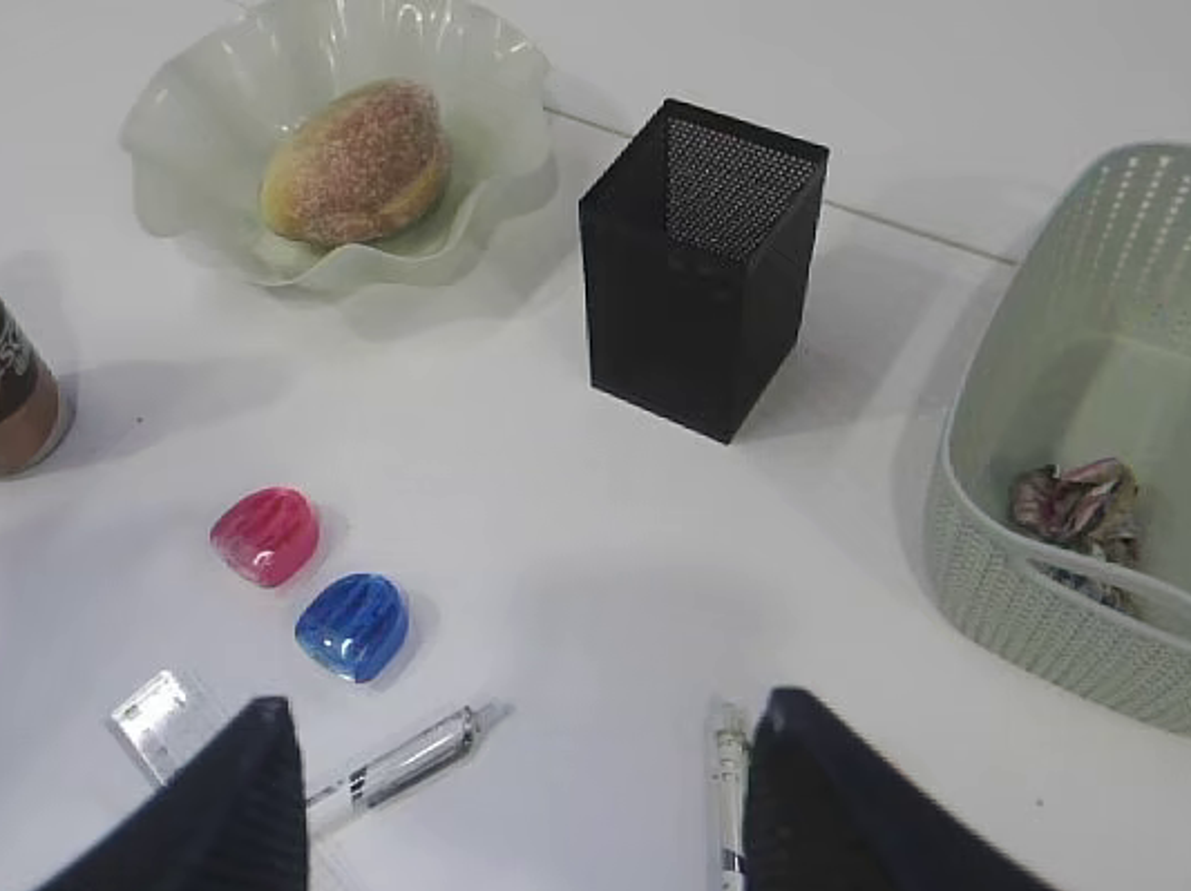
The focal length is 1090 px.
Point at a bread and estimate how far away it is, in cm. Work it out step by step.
Position in the image: (363, 168)
Edge pixels: (262, 189), (447, 143)
Size in the image = √((447 - 262)² + (189 - 143)²) = 191 px
True size ≈ 9.8 cm
Depth = focal length × true size / size in the image = 1090 × 9.8 / 191 = 55.9 cm
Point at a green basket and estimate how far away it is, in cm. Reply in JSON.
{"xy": [1109, 356], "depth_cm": 48.4}
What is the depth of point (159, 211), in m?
0.527
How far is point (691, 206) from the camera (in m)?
0.483
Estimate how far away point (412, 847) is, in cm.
39.3
